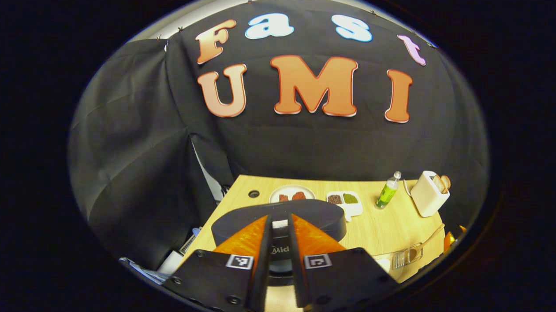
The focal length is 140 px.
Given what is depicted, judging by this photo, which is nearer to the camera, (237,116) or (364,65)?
(364,65)

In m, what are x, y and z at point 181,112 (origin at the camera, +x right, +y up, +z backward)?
(-0.655, 0.336, -0.751)

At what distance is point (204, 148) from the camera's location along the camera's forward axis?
3.067 feet

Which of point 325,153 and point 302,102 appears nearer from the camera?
point 302,102

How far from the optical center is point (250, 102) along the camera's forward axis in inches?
24.95

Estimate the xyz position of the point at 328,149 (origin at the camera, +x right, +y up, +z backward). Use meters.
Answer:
(0.236, 0.035, -0.631)

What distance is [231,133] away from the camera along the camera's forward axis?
0.77 m

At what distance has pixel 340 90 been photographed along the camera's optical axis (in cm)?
47.2

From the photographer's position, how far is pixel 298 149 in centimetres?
68.5

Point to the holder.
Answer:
(406, 257)

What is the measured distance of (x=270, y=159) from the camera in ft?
2.53

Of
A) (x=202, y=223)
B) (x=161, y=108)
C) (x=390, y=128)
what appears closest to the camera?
(x=390, y=128)

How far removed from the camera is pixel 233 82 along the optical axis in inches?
23.27

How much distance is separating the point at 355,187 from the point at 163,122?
1.16m

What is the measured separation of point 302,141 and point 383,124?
40.2 cm

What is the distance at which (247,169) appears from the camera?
878 mm

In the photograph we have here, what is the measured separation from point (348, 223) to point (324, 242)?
0.48m

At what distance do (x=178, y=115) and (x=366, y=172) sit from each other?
121.3 centimetres
